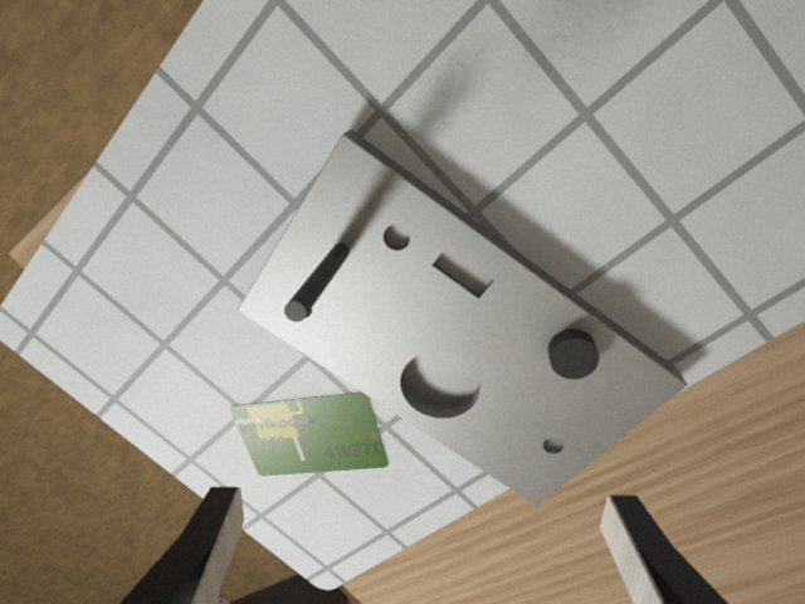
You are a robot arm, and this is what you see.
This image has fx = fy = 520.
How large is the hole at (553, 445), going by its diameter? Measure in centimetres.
1 cm

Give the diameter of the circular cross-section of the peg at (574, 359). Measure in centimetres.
2 cm

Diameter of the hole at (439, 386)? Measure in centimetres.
4 cm

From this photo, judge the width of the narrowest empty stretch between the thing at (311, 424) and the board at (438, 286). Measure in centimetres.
1 cm

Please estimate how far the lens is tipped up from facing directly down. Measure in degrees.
27°

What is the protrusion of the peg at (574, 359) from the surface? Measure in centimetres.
1 cm

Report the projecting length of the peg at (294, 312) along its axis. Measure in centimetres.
6 cm

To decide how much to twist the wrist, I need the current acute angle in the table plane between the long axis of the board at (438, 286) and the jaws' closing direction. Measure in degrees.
33°

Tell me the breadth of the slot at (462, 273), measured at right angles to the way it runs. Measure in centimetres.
1 cm

